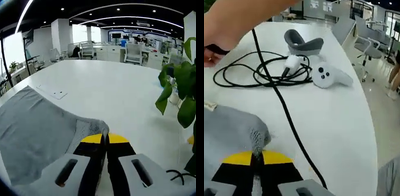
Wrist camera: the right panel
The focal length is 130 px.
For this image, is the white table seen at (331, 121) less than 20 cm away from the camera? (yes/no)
No.
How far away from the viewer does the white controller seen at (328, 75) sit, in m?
0.337 m.
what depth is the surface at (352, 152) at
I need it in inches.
8.4 in.
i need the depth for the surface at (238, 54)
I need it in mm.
452 mm.
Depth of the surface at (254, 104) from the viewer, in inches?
10.4 in.
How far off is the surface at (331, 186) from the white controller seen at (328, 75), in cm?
26.3 cm.
